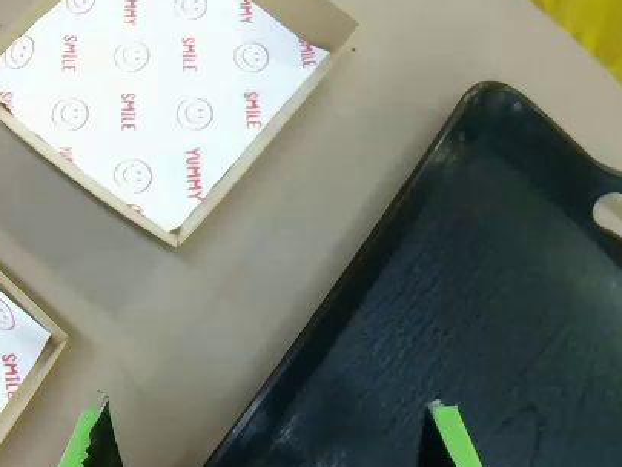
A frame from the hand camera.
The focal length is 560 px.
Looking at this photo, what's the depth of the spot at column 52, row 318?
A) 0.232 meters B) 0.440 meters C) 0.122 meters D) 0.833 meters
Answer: A) 0.232 meters
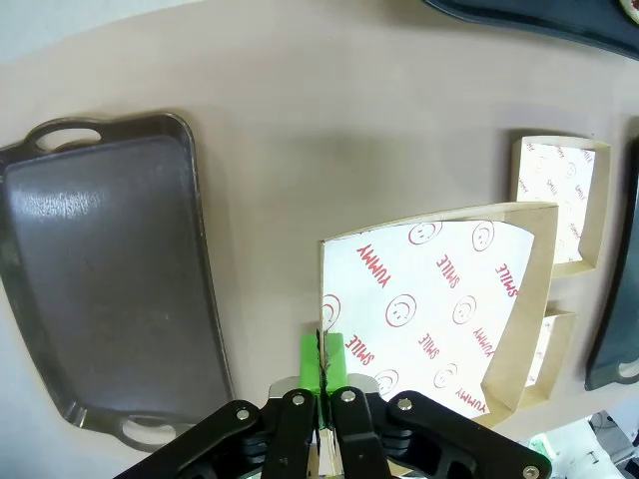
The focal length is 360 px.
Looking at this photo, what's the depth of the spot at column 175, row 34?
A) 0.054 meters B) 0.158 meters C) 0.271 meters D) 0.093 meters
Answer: C) 0.271 meters
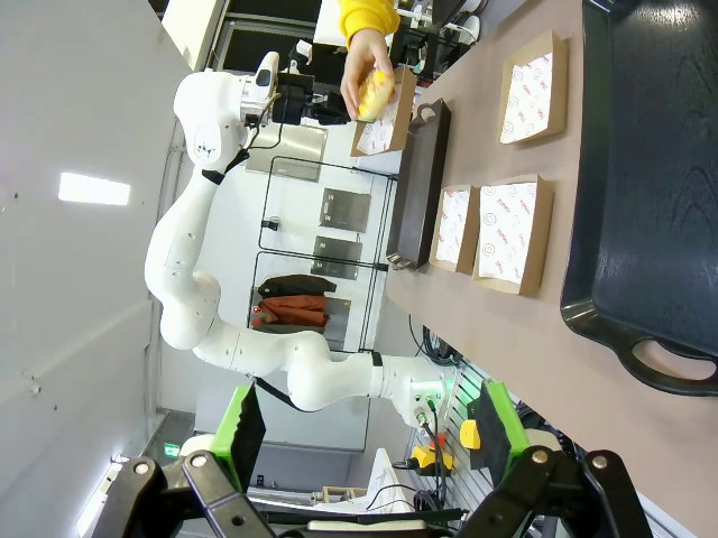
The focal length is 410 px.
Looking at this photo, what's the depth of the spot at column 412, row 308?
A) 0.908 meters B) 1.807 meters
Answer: A) 0.908 meters
